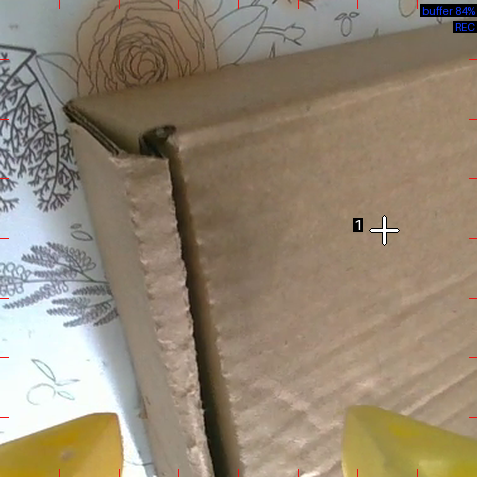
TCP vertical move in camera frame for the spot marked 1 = Up
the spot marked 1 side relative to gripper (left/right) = Right
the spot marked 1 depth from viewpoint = 0.122 m
